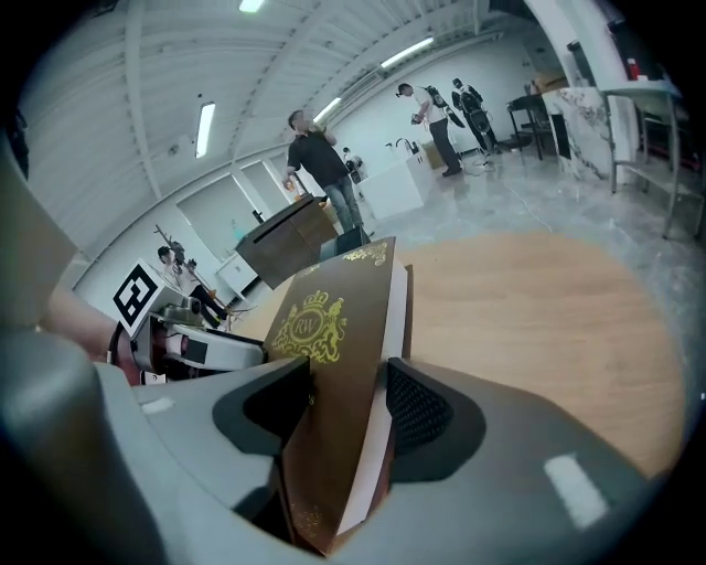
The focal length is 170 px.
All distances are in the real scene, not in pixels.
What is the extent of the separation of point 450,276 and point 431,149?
14.945ft

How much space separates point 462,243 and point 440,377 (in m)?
0.282

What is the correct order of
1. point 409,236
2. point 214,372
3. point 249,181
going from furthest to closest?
point 249,181
point 409,236
point 214,372

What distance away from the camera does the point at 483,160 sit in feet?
6.886

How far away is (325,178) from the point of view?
1.591 metres

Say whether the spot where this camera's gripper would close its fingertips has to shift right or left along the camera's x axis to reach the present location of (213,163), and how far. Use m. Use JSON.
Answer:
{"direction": "left", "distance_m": 3.020}

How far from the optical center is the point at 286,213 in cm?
128.7

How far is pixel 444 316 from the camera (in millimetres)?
189

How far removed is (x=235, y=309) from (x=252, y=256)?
2312mm

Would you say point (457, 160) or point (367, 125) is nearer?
point (457, 160)

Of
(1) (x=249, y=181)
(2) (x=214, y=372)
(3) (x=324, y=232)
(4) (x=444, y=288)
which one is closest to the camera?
(2) (x=214, y=372)

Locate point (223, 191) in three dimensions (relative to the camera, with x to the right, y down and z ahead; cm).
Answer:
(-302.3, -203.4, 310.1)

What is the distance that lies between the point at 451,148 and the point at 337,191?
2.130m

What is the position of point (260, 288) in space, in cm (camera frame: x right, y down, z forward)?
(-178.8, 22.2, 305.5)

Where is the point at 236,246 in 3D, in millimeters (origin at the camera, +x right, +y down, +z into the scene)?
(-975, -262, 1242)

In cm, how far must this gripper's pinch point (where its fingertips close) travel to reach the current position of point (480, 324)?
15.7

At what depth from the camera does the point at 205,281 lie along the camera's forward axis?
2.760 metres

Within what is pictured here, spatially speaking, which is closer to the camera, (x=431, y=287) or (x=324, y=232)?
(x=431, y=287)

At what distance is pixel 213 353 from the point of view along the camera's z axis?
0.384 feet

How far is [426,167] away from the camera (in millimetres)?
2221

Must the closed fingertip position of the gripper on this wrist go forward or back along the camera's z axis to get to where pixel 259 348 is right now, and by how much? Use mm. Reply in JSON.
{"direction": "forward", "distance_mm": 32}

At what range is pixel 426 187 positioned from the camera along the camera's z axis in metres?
2.013

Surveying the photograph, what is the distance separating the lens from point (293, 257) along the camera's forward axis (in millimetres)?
1322

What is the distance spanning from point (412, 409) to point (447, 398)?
0.023 metres

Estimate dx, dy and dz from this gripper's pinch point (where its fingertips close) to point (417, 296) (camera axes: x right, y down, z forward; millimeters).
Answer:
(106, -25, 132)

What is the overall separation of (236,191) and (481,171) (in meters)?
4.948

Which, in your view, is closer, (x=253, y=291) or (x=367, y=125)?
(x=253, y=291)
